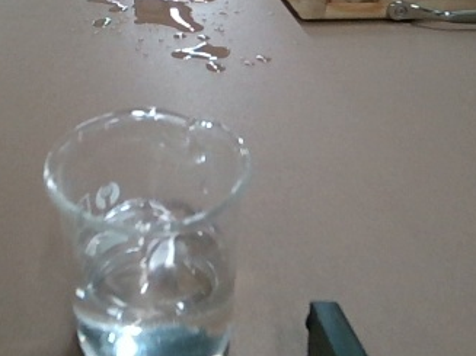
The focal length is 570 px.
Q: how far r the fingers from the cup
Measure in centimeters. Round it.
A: 3
